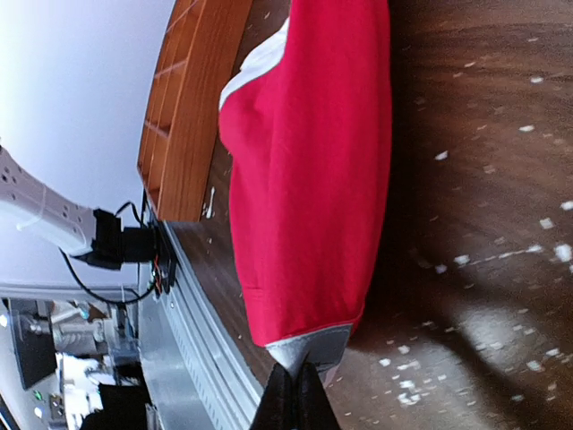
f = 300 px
> Looking at this photo, what's the depth of the spot at pixel [501, 50]? Round it.
It's about 9 cm away.
> What depth does the camera see the spot at pixel [513, 66] at? Round it.
Estimated at 8 cm.
> Which is the far one, the spot at pixel [124, 244] or the spot at pixel [397, 197]?
My answer is the spot at pixel [124, 244].
> Give me the range from the camera to the spot at pixel [315, 330]. Round it.
Close to 9 cm.
> Is the spot at pixel [443, 201] in excess of 5 cm from the lens? Reply YES or NO.
YES
> Camera distance of the spot at pixel [363, 83]? Round it.
Somewhere near 10 cm.
> Let me check the distance from the spot at pixel [397, 197] to the spot at pixel [363, 83]. Round it.
Best guess: 5 cm.
